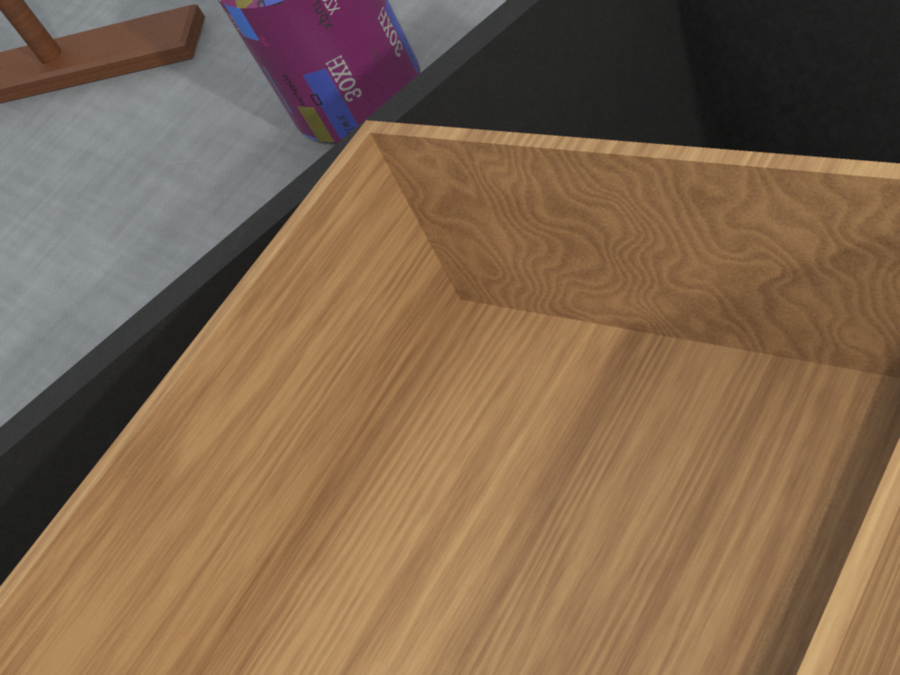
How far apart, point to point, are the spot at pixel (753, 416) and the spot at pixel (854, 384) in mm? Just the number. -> 24
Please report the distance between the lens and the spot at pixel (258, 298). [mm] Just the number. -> 317
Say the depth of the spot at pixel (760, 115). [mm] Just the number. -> 428
